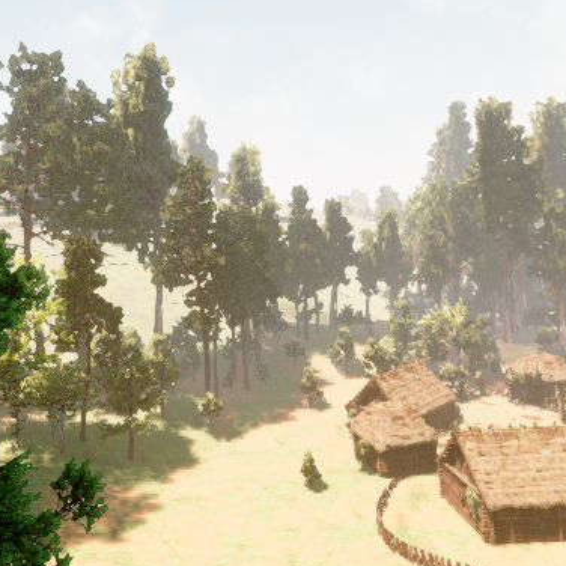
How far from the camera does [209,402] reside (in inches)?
2536

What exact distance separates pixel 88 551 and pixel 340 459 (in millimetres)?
29644

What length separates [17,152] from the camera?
68269mm

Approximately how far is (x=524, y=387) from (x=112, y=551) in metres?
63.5

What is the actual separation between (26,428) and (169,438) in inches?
739

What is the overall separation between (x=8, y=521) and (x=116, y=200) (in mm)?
66950

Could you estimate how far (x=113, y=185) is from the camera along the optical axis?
67.5m

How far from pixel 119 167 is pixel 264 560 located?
5743 cm

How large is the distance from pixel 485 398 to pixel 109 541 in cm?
6208

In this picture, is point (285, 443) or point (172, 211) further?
point (172, 211)

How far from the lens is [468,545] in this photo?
45.1 meters

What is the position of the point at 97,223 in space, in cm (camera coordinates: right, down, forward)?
(-2808, -896, 6779)

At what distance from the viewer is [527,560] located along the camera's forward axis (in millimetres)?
43404

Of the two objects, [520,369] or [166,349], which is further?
[520,369]

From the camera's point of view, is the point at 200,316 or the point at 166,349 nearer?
the point at 166,349

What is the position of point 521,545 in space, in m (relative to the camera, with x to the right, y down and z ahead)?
(18.56, 20.91, 45.41)

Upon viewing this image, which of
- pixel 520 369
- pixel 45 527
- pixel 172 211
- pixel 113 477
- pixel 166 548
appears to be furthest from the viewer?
pixel 520 369

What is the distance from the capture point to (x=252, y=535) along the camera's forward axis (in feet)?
142

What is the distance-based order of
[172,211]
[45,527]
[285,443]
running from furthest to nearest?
[172,211], [285,443], [45,527]

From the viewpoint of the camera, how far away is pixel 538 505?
45481 mm

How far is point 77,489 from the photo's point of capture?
10.0 metres

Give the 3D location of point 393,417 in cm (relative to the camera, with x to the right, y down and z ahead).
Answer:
(1111, 1409, 5639)

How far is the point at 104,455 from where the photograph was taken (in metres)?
54.6
